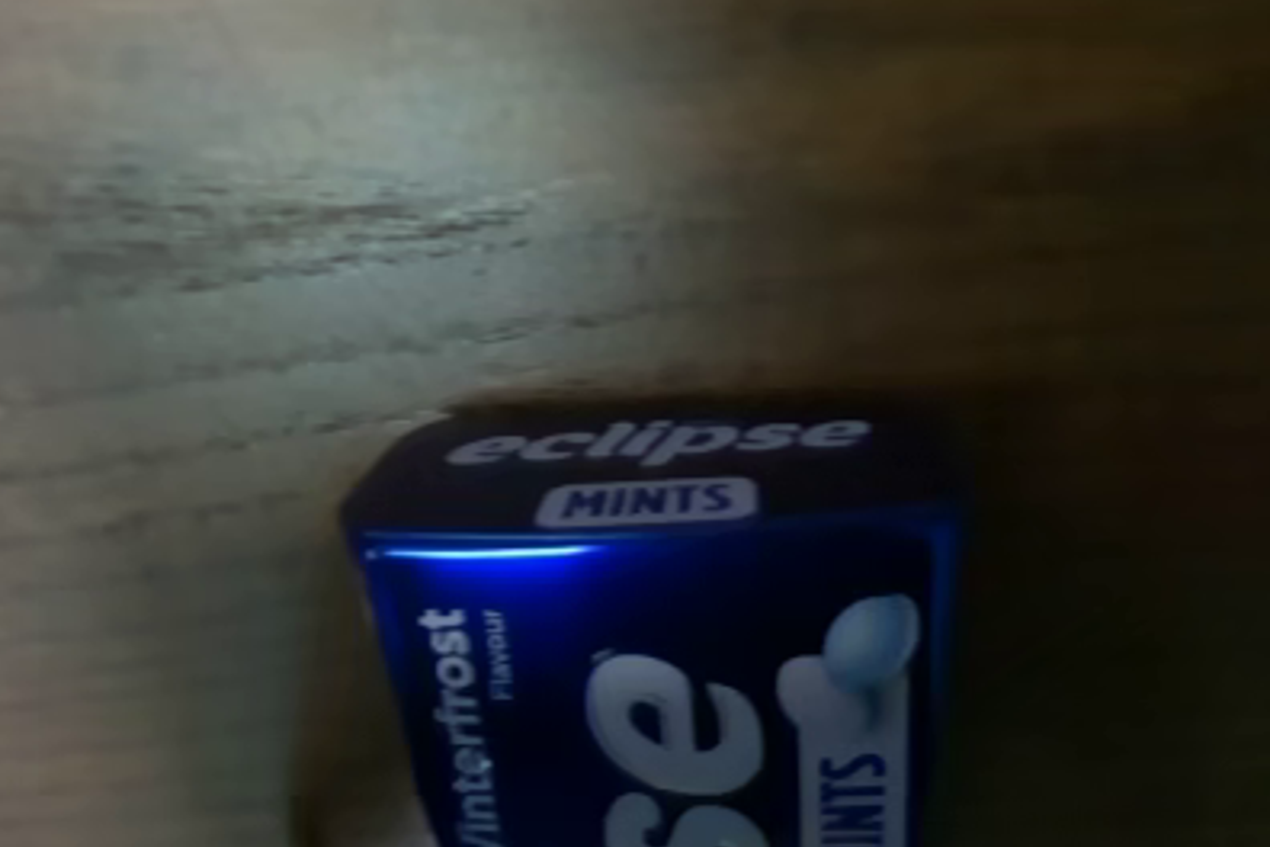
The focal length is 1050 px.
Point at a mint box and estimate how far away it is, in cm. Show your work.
Pixel: (655, 778)
Endpoints: (415, 766), (931, 766)
Apparent span = 931 - 415 = 516 px
True span ≈ 3.5 cm
Depth = focal length × true span / apparent span = 1050 × 3.5 / 516 = 7.1 cm
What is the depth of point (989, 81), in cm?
7.3
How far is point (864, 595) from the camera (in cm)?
6.5
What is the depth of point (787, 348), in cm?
8.0
